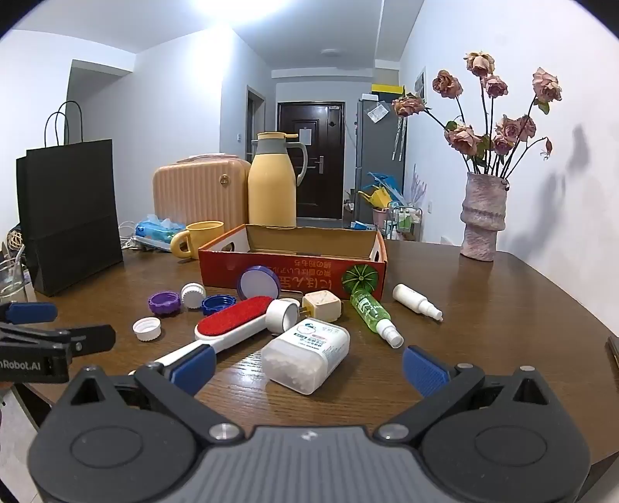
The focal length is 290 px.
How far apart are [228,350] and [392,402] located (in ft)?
0.67

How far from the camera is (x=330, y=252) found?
684 mm

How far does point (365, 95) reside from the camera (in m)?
2.76

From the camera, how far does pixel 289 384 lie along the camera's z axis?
27.6 centimetres

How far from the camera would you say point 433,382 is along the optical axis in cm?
10.1

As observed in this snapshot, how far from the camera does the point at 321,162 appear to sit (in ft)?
15.34

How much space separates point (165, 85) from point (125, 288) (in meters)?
3.31

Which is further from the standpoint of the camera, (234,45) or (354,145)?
(354,145)

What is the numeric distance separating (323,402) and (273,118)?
199.16 inches

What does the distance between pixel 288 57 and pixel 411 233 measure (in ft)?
11.30

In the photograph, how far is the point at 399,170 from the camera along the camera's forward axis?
9.889 feet

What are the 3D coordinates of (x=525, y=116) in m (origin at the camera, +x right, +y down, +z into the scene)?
(0.534, -0.404, 0.476)

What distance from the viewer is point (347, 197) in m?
4.76

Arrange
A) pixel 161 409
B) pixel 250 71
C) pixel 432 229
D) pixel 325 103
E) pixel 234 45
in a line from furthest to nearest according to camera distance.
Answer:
1. pixel 325 103
2. pixel 250 71
3. pixel 234 45
4. pixel 432 229
5. pixel 161 409

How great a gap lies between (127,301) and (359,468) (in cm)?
52.7

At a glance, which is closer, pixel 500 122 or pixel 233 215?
pixel 500 122

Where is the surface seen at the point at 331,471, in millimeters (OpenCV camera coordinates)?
(4, 35, 44)

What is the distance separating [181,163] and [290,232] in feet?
1.42

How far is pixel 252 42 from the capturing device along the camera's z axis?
2800 millimetres

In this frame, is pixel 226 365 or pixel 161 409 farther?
pixel 226 365

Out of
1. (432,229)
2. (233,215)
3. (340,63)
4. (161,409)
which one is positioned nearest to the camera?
(161,409)

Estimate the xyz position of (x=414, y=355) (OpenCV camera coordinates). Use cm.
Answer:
(4.6, 3.3, 11.9)

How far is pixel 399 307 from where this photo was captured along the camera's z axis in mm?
457
